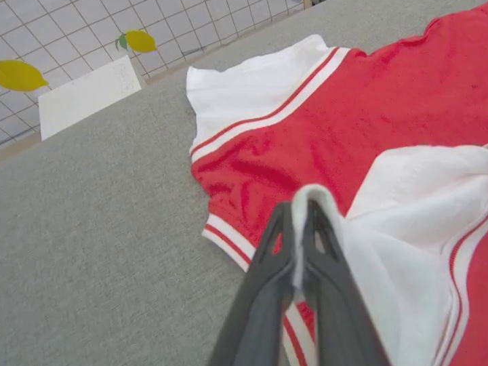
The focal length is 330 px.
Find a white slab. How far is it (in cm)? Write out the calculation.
Pixel: (106, 85)
Endpoints: (40, 118), (134, 71)
Span in the image = √((134 − 40)² + (118 − 71)²) = 105 px
Actual span ≈ 21.6 cm
Depth = focal length × actual span / span in the image = 330 × 21.6 / 105 = 67.9 cm
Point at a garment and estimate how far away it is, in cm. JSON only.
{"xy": [340, 118], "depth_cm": 24.3}
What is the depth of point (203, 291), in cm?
19.9
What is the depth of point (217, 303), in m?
0.193
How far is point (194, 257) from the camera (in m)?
0.211
